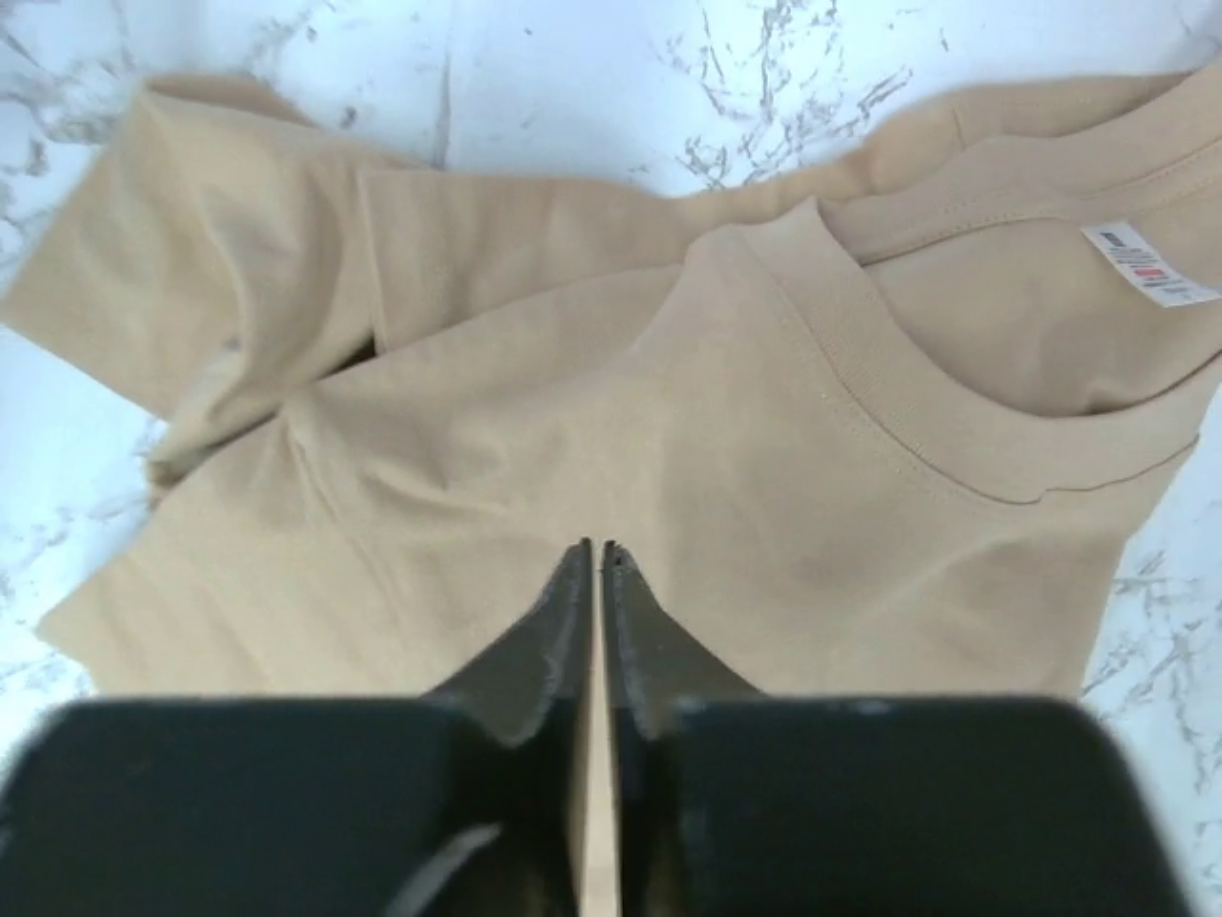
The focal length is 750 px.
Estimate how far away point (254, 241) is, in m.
0.194
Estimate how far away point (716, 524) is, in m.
0.190
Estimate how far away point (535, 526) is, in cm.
19.4
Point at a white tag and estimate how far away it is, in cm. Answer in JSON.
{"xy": [1117, 239], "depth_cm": 20.6}
